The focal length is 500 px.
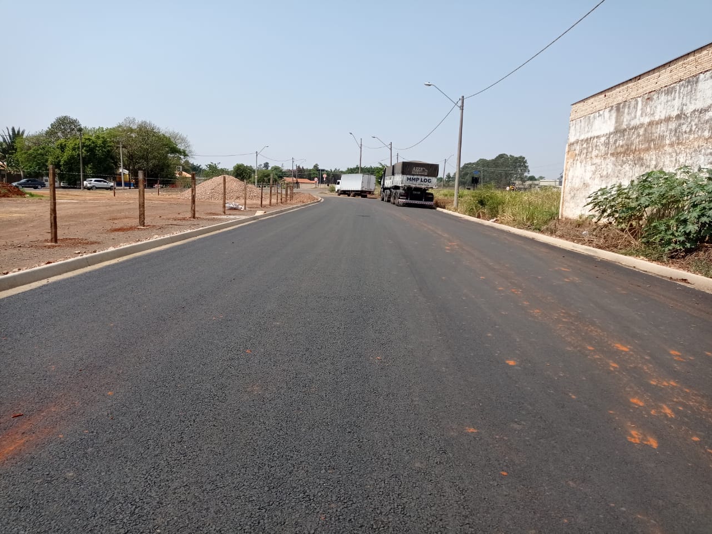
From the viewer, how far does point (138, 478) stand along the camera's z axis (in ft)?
8.39

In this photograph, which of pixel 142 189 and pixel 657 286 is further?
pixel 142 189

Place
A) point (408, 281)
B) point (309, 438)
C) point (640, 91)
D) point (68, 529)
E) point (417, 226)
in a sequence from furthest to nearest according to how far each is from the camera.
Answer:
1. point (417, 226)
2. point (640, 91)
3. point (408, 281)
4. point (309, 438)
5. point (68, 529)

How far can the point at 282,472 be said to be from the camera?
2645 millimetres

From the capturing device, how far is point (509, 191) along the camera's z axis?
29078 millimetres

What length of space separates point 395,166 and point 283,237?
2797 cm

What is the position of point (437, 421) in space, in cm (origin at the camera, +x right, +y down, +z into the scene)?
(54, 101, 327)

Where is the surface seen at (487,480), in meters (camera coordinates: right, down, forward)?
(0.70, 1.13, 2.65)

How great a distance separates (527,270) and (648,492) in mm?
6966

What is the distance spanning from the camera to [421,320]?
5.63 m

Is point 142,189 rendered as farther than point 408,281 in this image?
Yes

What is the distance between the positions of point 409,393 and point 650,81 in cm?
1434

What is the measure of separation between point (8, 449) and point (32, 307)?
3364 millimetres

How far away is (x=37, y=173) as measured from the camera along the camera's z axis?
78.8 meters

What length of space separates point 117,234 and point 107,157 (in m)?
71.4

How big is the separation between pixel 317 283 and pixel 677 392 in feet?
15.4

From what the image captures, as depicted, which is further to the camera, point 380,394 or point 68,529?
point 380,394

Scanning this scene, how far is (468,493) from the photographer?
2.54 m

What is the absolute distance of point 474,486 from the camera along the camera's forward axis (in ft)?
8.52

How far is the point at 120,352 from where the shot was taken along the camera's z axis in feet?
14.1

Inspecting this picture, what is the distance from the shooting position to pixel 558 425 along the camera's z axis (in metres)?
3.28

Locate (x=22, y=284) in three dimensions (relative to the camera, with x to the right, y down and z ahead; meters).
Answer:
(-4.51, 0.24, 6.77)

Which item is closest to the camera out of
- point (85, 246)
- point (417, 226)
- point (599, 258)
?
point (85, 246)
